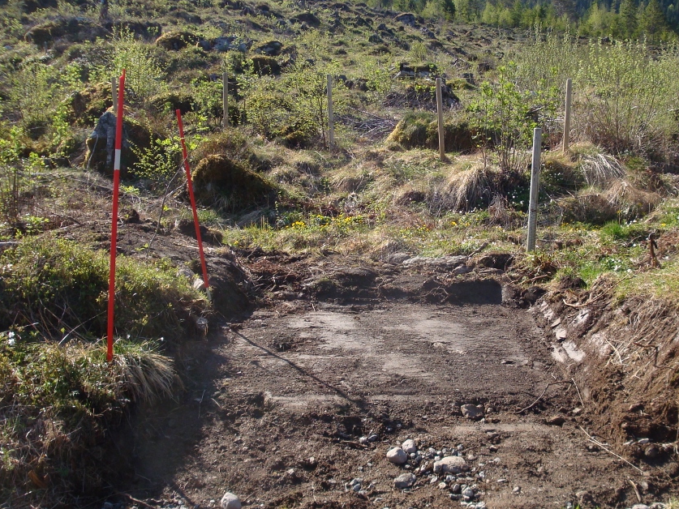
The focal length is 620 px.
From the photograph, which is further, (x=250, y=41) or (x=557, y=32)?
(x=250, y=41)

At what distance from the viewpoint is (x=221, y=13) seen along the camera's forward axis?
3073cm

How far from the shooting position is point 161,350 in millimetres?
5089

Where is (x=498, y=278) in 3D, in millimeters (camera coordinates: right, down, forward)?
(1838, 275, 6950)

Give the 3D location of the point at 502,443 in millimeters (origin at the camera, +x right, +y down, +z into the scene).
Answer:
(1078, 1248, 3988)

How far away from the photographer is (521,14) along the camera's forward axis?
47093 mm

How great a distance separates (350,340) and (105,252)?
236cm

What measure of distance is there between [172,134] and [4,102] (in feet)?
15.9

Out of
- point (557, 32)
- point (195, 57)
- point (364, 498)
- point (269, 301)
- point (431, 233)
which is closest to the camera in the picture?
point (364, 498)

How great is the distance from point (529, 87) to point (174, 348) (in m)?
11.4

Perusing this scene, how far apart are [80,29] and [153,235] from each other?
20101 mm

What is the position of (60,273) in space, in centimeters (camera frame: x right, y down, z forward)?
(-219, 15, 516)

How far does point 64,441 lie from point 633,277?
15.2ft

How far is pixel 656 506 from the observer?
126 inches

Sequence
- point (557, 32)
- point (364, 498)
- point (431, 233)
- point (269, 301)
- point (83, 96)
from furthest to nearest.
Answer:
point (557, 32) → point (83, 96) → point (431, 233) → point (269, 301) → point (364, 498)

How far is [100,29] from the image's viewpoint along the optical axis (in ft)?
79.8

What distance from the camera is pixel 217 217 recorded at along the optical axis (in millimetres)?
9955

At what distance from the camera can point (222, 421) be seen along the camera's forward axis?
4.41m

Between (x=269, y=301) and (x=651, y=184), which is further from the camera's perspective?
(x=651, y=184)

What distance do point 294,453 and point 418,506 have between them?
0.93m

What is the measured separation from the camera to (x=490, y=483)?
11.7 feet

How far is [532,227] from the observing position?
717cm
